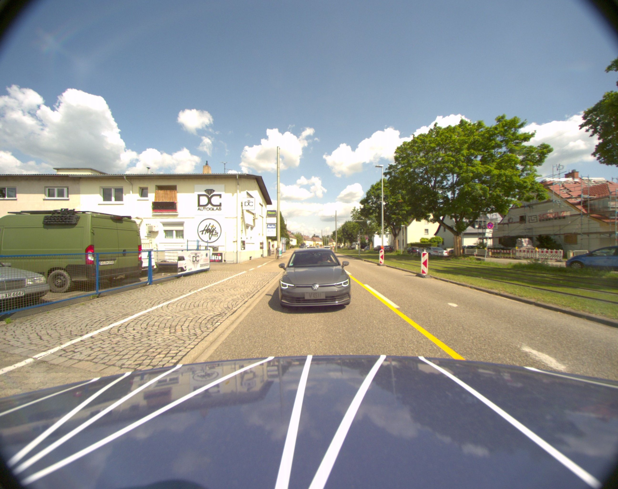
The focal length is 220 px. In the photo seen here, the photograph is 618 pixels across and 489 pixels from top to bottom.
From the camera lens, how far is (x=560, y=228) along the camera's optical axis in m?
25.4

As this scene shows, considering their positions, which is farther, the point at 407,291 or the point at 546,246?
the point at 546,246

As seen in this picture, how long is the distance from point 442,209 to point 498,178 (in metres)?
5.78

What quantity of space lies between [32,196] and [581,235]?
2062 inches

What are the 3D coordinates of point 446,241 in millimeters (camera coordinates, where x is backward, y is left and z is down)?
(-46743, -29307, -1234)

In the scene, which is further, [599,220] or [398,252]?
[398,252]

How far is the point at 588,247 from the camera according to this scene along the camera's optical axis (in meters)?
22.8

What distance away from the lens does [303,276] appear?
545 centimetres

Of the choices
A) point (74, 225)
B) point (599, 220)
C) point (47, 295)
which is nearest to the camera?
point (47, 295)

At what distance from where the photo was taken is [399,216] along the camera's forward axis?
36.4 meters

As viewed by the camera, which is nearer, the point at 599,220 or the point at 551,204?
the point at 599,220

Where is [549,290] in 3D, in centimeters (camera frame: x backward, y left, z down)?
(-804, -886, 160)

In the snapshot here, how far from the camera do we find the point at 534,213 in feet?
89.8

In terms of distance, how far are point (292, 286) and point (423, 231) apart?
208 ft

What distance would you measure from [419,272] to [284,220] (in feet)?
210

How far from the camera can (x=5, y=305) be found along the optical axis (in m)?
4.64

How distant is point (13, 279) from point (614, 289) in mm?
18256

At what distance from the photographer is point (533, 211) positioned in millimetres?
28423

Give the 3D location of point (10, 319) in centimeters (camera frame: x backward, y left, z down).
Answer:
(-426, 588, 142)

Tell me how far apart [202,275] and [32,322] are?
6942mm

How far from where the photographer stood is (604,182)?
90.2 feet

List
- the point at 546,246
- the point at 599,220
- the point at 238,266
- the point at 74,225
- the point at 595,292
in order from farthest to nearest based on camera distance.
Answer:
the point at 546,246 → the point at 599,220 → the point at 238,266 → the point at 595,292 → the point at 74,225

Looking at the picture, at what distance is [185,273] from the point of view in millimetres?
10109
